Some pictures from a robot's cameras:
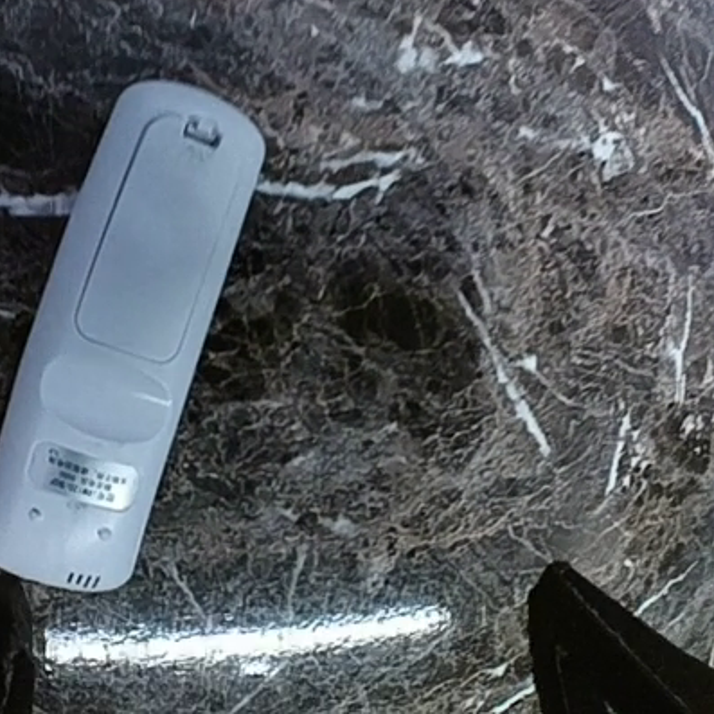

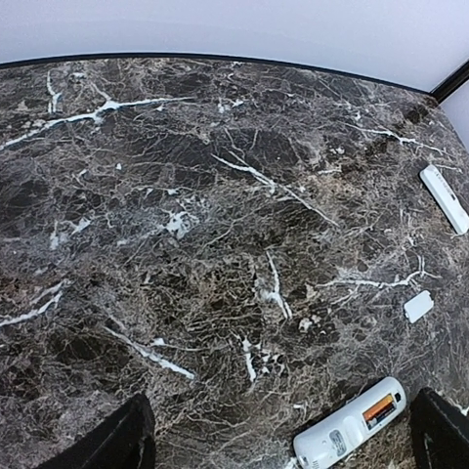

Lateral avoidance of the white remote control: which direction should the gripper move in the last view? Left
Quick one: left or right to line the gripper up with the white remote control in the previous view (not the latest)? Left
